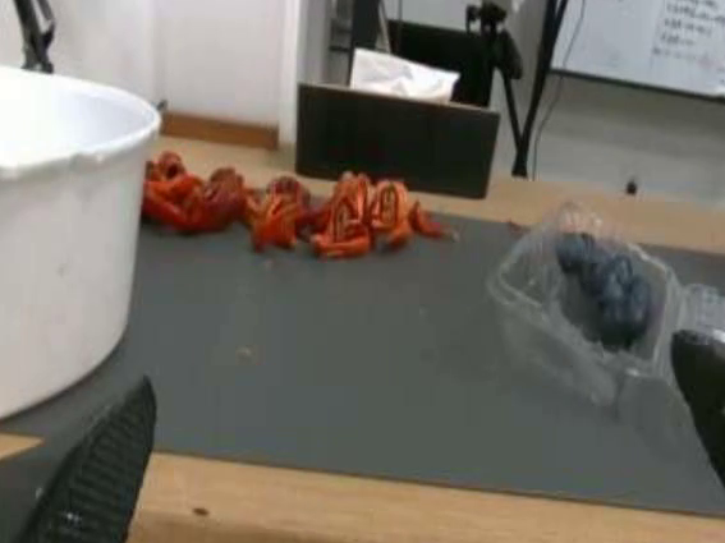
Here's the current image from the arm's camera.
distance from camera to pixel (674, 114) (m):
3.10
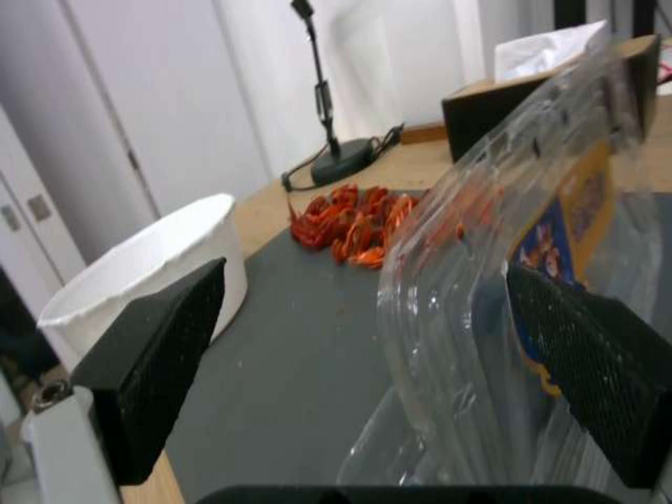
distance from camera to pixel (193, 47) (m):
1.13
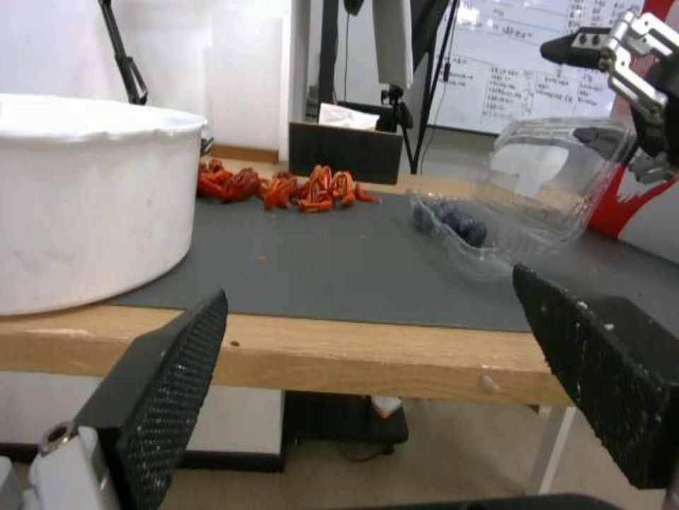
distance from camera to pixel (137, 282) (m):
0.25
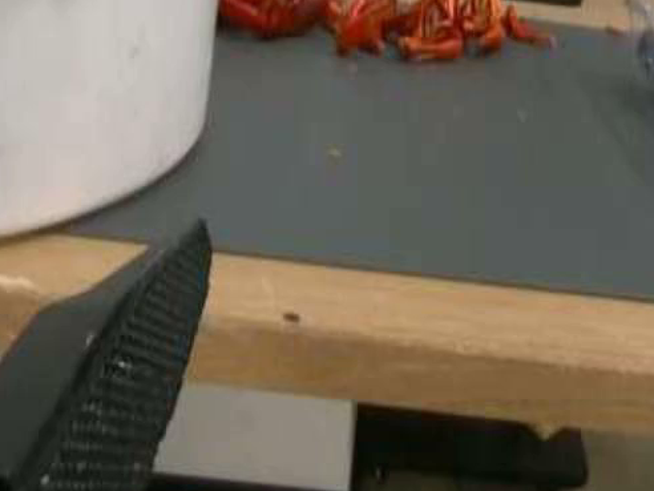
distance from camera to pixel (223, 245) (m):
0.26
